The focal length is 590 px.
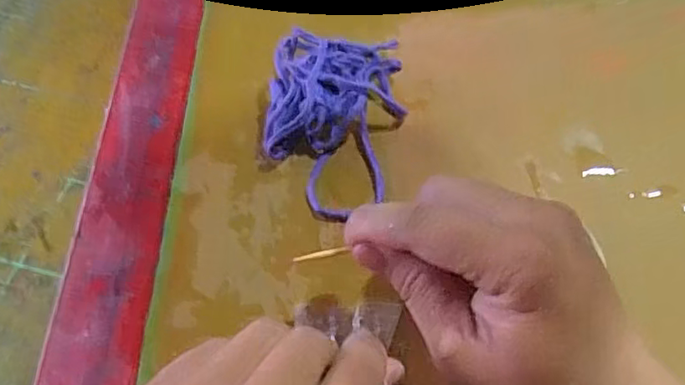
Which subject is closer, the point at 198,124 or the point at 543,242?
the point at 543,242

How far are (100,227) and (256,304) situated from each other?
0.083 meters

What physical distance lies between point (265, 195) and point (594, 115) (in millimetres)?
216

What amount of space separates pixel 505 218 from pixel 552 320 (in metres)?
0.035

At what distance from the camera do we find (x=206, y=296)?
252 mm

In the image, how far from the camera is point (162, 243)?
0.266 metres

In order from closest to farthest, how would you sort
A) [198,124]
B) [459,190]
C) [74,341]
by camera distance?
[459,190]
[74,341]
[198,124]

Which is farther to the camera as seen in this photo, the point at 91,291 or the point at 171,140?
the point at 171,140

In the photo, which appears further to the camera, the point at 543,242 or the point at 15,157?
the point at 15,157

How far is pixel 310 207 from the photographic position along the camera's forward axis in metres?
0.271

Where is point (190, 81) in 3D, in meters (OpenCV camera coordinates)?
(-0.080, -0.059, 0.315)

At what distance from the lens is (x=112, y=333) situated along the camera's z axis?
0.803 feet

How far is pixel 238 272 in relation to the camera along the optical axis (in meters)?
0.258

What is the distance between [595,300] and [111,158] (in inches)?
8.86

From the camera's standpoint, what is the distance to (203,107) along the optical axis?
1.001 feet

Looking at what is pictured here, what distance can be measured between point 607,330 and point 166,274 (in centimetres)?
17.5

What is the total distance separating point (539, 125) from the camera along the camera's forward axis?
37.6cm

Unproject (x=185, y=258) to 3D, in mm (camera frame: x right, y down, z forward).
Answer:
(-69, 29, 262)

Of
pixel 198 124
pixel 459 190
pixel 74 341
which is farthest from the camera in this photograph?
pixel 198 124

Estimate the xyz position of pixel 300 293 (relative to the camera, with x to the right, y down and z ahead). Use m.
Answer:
(-0.018, 0.043, 0.251)

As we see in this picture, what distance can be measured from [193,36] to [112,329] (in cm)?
16.8

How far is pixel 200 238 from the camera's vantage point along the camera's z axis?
0.266 meters

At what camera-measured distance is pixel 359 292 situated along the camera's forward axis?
24.9cm
